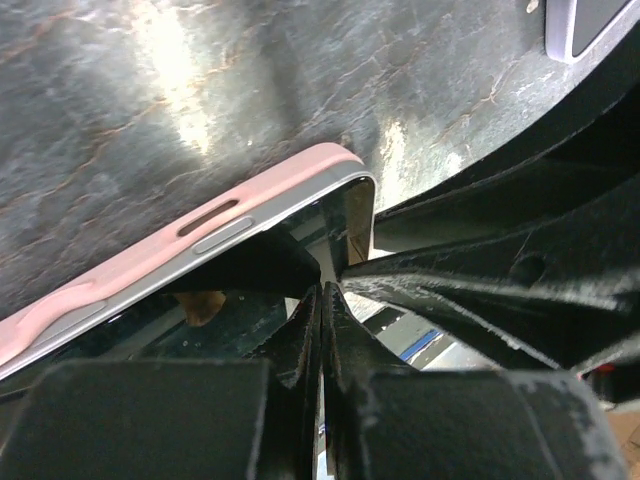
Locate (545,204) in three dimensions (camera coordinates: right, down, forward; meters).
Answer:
(0.065, -0.011, 0.116)

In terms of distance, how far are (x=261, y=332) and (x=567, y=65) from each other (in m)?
0.202

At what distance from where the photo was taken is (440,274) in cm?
11.3

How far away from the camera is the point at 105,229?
98 millimetres

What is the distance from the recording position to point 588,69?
0.218 meters

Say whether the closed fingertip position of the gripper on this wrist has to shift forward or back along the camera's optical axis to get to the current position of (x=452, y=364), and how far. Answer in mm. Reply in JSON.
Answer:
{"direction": "forward", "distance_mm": 252}

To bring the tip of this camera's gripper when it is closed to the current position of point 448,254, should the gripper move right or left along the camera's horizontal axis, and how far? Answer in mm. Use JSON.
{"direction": "right", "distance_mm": 37}

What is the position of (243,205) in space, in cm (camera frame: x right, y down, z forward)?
(-2.3, -1.0, 10.8)

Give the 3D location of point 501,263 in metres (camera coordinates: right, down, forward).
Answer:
(0.043, 0.005, 0.096)

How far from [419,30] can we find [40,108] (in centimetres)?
10.7

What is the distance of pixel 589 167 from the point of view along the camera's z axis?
0.103m

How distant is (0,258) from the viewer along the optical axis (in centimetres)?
8.7

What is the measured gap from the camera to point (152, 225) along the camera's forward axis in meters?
0.106

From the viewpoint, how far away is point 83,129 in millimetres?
82

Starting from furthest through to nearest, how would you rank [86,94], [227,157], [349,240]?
[349,240] → [227,157] → [86,94]

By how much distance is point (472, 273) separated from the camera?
103 millimetres

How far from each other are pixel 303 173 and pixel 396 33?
53 millimetres

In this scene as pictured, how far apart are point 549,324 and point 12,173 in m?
0.142

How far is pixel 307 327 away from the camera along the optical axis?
3.90 inches

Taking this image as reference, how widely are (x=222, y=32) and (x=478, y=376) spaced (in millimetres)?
88

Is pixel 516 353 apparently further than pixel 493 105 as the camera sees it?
No

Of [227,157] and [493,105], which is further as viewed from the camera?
[493,105]

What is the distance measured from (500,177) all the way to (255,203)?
0.071 m

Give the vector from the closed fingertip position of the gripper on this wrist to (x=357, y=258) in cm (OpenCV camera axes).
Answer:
(1.4, -1.2, 0.4)

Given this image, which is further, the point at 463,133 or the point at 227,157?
the point at 463,133

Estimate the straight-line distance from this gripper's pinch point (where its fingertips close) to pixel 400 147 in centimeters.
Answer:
6.4

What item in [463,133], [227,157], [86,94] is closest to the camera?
[86,94]
